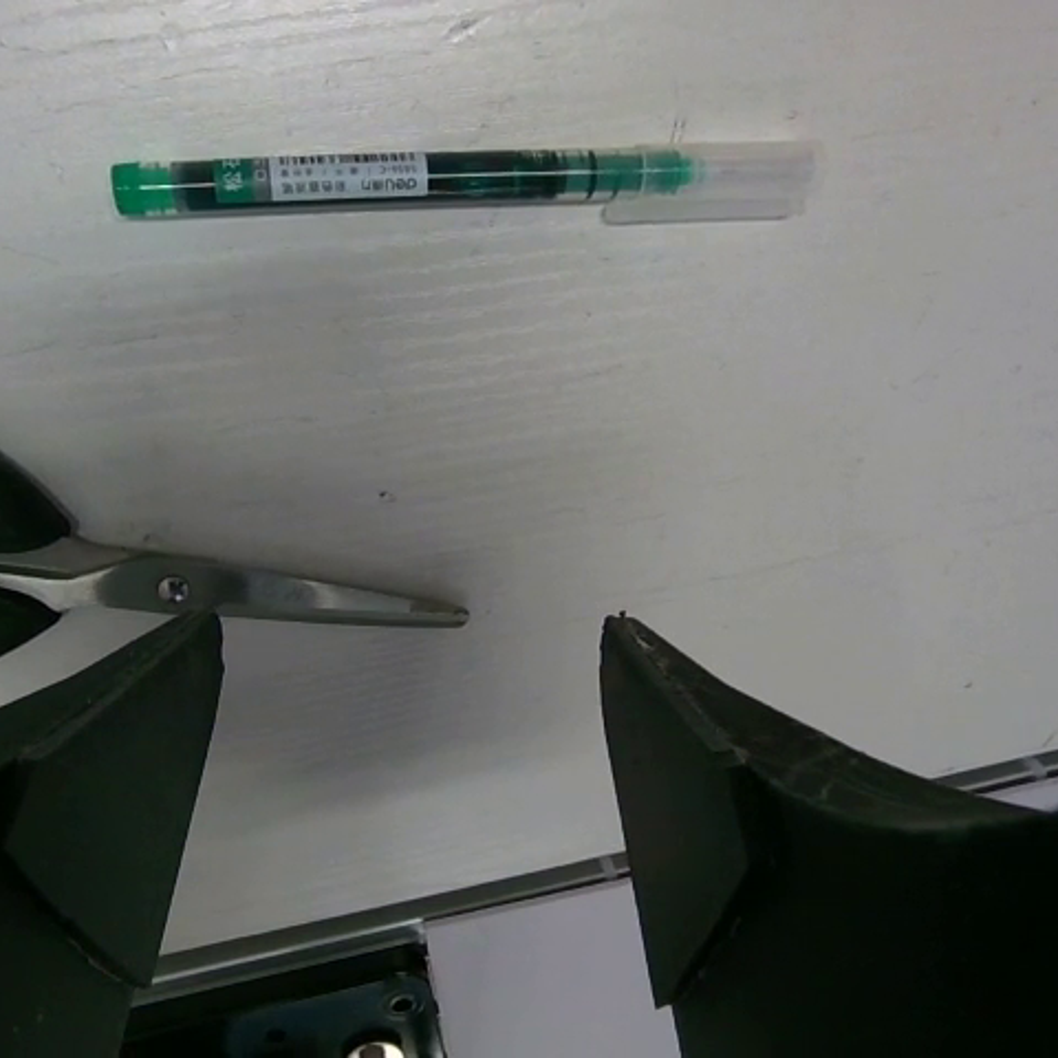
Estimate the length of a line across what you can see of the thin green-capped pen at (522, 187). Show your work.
Real size ≈ 14.5 cm
Opposite edges: (116, 197), (814, 180)
Apparent size = √((814 − 116)² + (197 − 180)²) = 698 px
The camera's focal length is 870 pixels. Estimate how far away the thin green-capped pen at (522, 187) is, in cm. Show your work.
Distance from the camera = focal length × real size ÷ apparent size = 870 × 14.5 ÷ 698 = 18.1 cm
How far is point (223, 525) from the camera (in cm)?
19.9
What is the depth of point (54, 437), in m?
0.183
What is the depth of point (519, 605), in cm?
22.2
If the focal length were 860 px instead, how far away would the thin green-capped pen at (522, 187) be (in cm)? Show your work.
Distance from the camera = focal length × real size ÷ apparent size = 860 × 14.5 ÷ 698 = 17.9 cm
